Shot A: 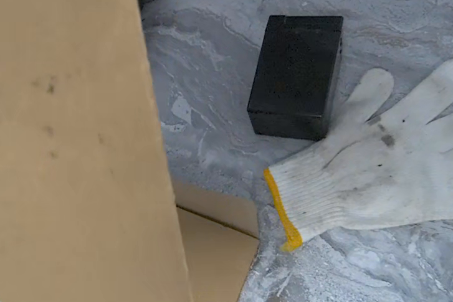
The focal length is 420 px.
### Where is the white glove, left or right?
right

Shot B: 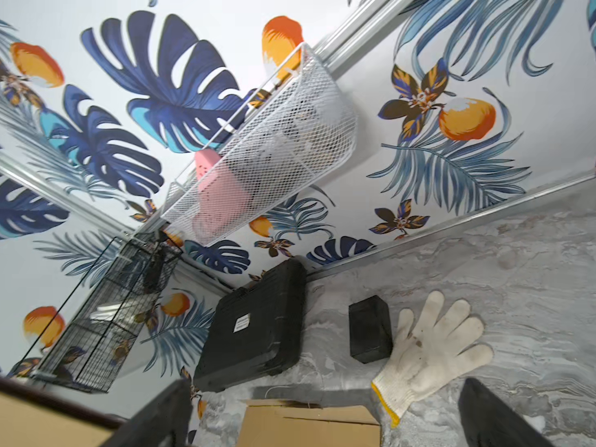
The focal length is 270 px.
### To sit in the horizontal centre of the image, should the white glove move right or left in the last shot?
left

